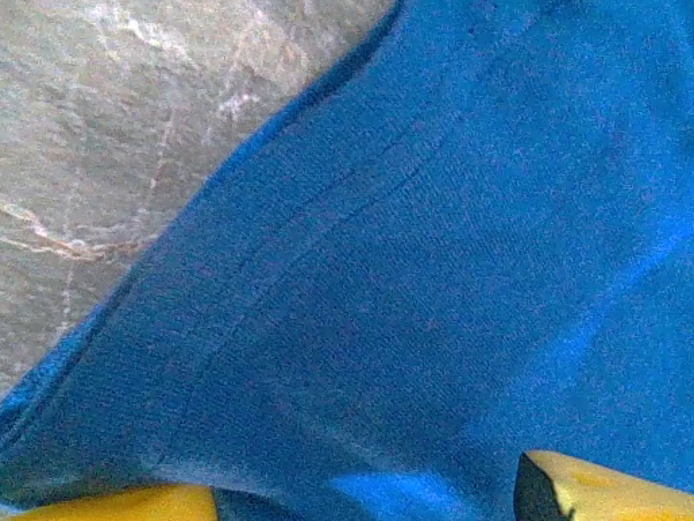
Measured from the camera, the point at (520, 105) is 0.09 m away.
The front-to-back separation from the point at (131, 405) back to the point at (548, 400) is 0.03 m.
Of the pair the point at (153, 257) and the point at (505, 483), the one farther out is the point at (505, 483).
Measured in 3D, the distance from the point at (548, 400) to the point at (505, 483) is 0.02 m.
